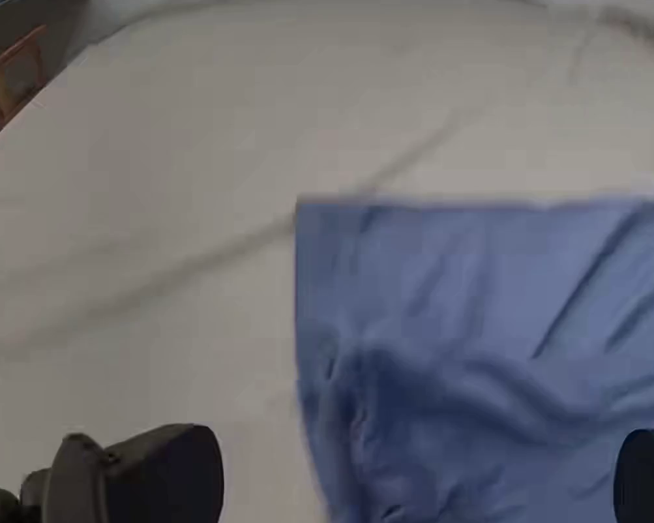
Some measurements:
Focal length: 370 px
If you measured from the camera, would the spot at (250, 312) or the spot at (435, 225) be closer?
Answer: spot at (250, 312)
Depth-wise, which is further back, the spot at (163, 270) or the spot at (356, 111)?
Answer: spot at (356, 111)
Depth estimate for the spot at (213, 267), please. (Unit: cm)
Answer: 30.5
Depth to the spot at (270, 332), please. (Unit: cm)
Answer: 26.4
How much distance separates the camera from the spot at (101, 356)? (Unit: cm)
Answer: 25.8
